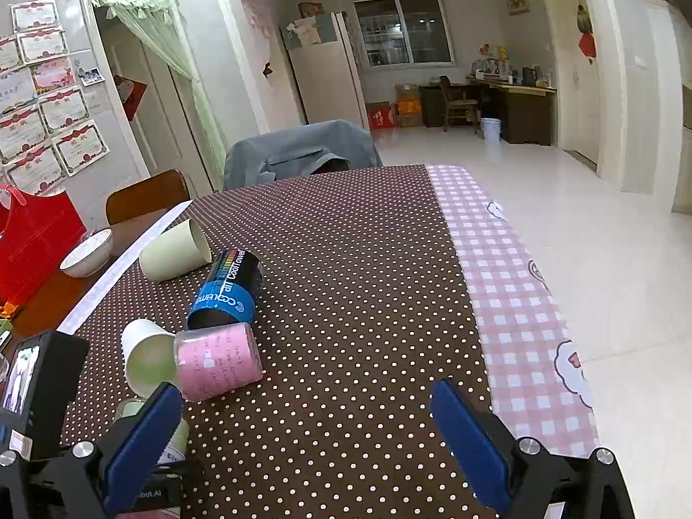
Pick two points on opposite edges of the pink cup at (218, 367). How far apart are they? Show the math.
Physical span ≈ 5.9 cm
Edges: (210, 327), (223, 393)
Apparent span = sqrt((223 - 210)^2 + (393 - 327)^2) = 67 px
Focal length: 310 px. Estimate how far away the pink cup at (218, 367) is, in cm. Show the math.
Distance from the camera = focal length * physical span / apparent span = 310 * 5.9 / 67 = 27.3 cm
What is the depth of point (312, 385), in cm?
26.7
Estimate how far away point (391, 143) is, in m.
3.28
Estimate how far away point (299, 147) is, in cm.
89.4
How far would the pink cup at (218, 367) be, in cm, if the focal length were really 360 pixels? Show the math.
Distance from the camera = focal length * physical span / apparent span = 360 * 5.9 / 67 = 31.7 cm
